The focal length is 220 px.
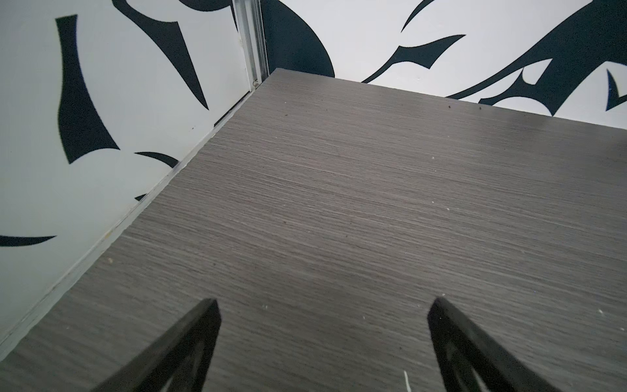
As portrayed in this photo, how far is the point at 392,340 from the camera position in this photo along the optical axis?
0.485ft

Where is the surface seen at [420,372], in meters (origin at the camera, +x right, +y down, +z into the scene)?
(0.062, 0.109, 0.138)

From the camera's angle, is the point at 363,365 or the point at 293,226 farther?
the point at 293,226

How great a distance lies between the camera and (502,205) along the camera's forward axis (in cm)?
22.7

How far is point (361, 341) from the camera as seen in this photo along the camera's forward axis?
0.15 metres

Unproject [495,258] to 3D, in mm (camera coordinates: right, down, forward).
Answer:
(150, 58, 189)

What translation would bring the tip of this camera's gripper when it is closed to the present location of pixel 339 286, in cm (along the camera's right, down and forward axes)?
(1.5, 2.1, 7.5)

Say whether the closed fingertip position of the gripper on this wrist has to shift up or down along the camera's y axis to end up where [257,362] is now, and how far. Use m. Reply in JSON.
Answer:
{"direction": "down", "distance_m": 0.052}

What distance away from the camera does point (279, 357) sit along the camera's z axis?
0.14 metres

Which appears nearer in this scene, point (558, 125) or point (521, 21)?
point (521, 21)

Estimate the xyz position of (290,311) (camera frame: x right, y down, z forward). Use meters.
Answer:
(-0.022, 0.083, 0.157)

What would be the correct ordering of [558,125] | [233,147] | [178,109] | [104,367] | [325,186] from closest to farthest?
1. [104,367]
2. [325,186]
3. [233,147]
4. [178,109]
5. [558,125]

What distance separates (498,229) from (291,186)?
0.676 feet

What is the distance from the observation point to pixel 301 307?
0.16 meters

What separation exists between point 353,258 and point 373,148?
0.481 ft

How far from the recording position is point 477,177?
0.828ft

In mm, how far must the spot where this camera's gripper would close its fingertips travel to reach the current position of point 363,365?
76

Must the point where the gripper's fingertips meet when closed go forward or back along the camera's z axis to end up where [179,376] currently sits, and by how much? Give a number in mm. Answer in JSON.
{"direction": "back", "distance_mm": 24}

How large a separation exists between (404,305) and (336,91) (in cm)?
31.3

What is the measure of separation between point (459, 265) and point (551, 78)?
366 mm

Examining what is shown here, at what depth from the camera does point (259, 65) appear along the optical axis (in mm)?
434

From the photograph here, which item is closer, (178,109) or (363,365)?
(363,365)

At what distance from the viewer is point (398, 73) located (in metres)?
0.40

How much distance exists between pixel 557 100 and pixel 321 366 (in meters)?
0.51

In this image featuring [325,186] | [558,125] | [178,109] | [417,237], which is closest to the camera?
[417,237]

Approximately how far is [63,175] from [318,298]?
256mm

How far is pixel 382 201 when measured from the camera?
224 millimetres
